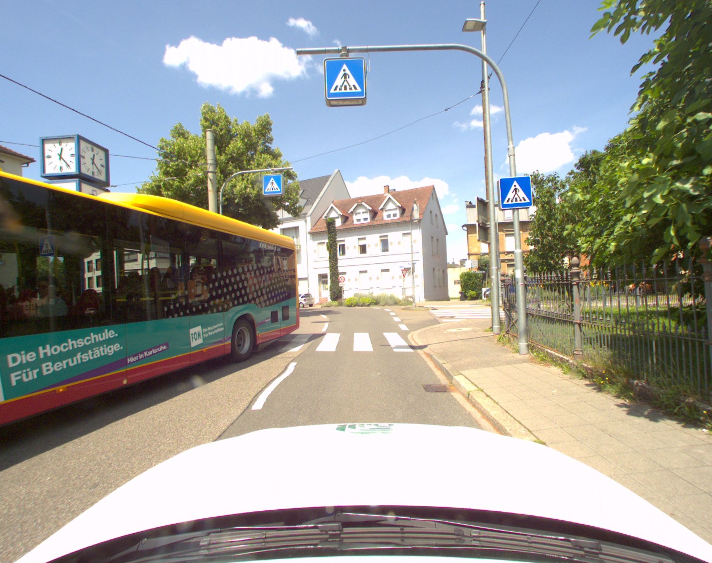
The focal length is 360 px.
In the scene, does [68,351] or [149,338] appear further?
[149,338]

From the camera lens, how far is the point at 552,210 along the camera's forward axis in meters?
8.94

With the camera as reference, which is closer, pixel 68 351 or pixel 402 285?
pixel 68 351

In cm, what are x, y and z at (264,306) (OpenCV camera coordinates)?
(-225, 61, 881)

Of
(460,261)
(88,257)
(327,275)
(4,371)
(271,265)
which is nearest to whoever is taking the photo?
(4,371)

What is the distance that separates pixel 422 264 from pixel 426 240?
3.19 metres

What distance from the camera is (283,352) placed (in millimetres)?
8923

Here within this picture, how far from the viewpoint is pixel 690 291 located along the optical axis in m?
6.35

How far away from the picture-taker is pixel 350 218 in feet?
136

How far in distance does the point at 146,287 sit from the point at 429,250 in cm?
3422

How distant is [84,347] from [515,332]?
7.68 meters

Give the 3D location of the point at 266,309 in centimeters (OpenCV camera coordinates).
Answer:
(-221, 68, 896)

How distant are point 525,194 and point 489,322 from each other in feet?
23.3

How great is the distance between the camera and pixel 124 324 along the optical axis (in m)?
4.94

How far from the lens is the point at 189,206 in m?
6.55

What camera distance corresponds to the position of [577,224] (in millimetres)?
5930

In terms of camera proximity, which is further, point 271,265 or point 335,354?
point 271,265

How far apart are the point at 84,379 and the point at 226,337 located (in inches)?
115

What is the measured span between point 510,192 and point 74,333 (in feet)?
23.8

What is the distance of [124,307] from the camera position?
680 centimetres

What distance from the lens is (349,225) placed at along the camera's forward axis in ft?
132

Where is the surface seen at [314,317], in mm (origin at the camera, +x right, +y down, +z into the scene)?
(-2282, 1965, 19780)

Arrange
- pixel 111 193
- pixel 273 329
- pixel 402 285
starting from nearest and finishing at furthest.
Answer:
pixel 111 193, pixel 273 329, pixel 402 285
